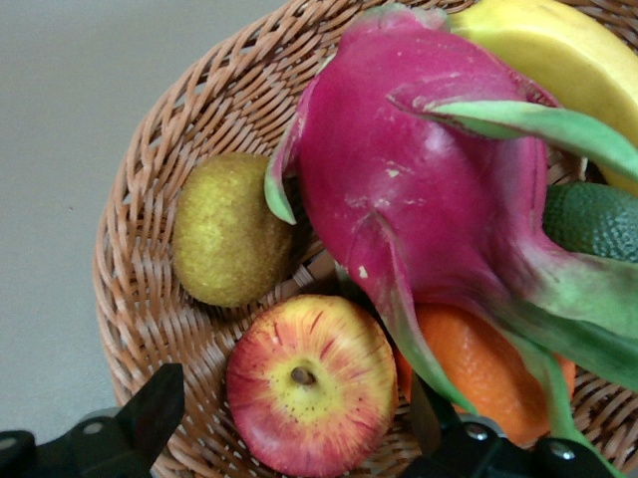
- Camera distance of the brownish-yellow oval fruit near (231, 246)?
- The camera's distance to the brownish-yellow oval fruit near (231, 246) comes out to 15.4 centimeters.
- Tell me whether the hand should shift up or down, as the wrist camera sees it, to point at the orange fruit near (479, 360).
- To be aimed dead at the orange fruit near (479, 360), I should move in my camera view up.
- I need to line up with the banana near (545, 39). How far sideways?
- To be in line with the banana near (545, 39), the fingertips should slide 11.6 centimeters to the right.
- Which way should the end effector shift to line up with the brownish-yellow oval fruit near (231, 246), left or right?
- The side of the gripper that the brownish-yellow oval fruit near (231, 246) is on is the left.
- left or right for the orange fruit near (479, 360)
- Relative to my fingers, the orange fruit near (479, 360) is on my right.
- At what distance from the camera does the orange fruit near (479, 360) appear?
- The orange fruit near (479, 360) lies at roughly 14.4 centimeters from the camera.
- Which direction and how far sideways to align the fingertips with the apple near (313, 395)?
- With respect to the gripper tips, the lateral displacement of the apple near (313, 395) is 0.7 centimeters to the right.
- How far does the hand need to go straight ahead to be even with the banana near (545, 39)?
- The approach-axis offset between the TCP and the banana near (545, 39) is 3.1 centimeters.
